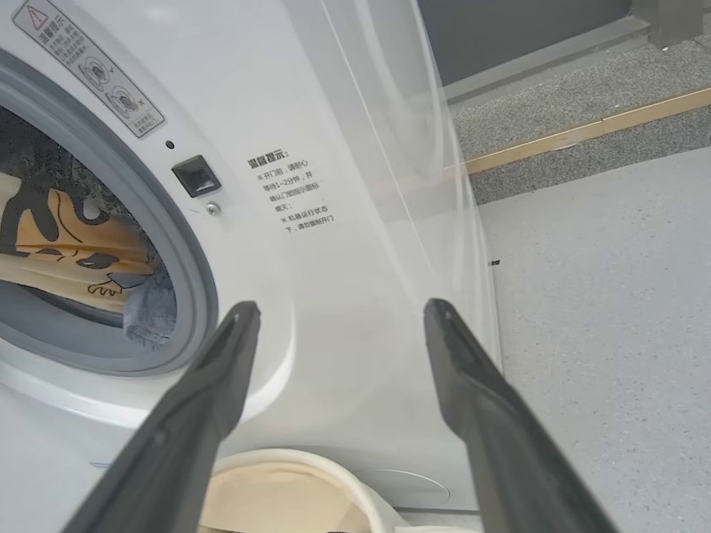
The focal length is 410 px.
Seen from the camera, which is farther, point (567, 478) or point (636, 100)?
point (636, 100)

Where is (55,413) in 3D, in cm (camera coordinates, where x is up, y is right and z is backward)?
(-19.3, -39.6, -52.0)

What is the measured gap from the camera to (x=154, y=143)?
0.25 meters

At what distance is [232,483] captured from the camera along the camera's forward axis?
1.492ft

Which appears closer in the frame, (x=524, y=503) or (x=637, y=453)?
(x=524, y=503)

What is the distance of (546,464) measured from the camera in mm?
65

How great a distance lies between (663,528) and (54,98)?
670 millimetres

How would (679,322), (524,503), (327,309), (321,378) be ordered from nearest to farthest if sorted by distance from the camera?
(524,503) → (327,309) → (321,378) → (679,322)

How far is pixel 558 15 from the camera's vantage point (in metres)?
1.09

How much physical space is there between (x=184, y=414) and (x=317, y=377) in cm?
27.9

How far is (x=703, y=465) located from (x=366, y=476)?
0.39 meters

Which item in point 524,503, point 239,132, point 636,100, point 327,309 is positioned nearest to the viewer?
point 524,503

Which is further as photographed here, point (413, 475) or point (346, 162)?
point (413, 475)

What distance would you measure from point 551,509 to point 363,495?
33.5cm

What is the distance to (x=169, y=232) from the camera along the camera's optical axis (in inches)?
11.42

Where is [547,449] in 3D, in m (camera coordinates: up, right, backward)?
(-0.030, 0.032, -0.068)

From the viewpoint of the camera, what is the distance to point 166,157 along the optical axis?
0.25m

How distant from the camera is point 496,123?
103.8 cm

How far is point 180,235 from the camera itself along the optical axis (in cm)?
29.2

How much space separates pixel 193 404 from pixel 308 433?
36.8cm

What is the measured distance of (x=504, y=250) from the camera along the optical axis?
0.88 m

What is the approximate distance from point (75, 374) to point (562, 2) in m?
1.31

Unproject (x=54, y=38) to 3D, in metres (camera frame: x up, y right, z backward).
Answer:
(0.122, -0.161, -0.217)
